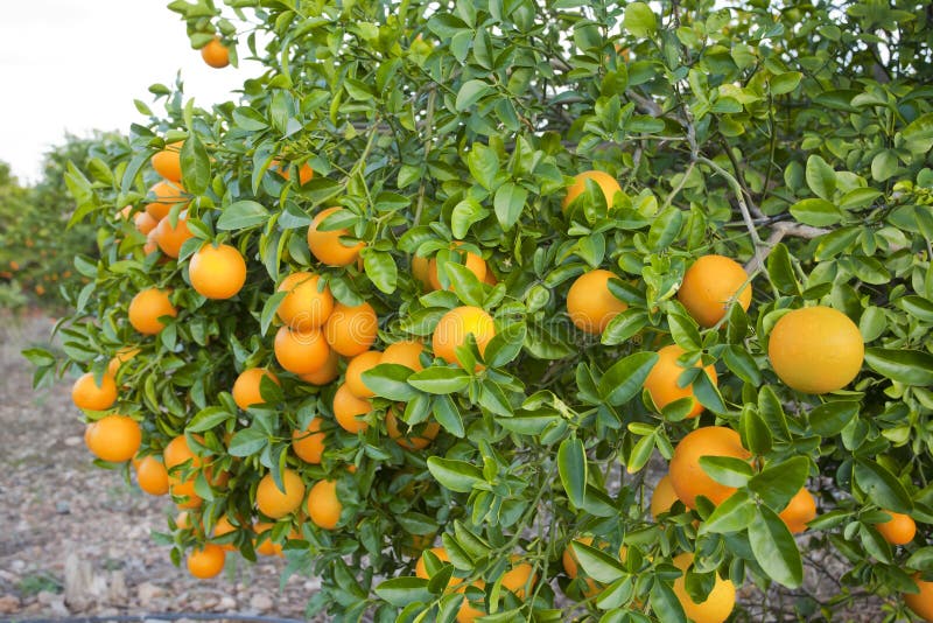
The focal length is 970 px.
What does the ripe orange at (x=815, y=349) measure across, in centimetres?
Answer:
8 centimetres
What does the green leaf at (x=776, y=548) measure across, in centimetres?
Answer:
3 centimetres
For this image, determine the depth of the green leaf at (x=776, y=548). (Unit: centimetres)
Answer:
74 centimetres
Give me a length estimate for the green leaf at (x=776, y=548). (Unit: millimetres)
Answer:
66 millimetres
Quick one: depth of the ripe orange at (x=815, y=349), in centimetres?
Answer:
80 centimetres
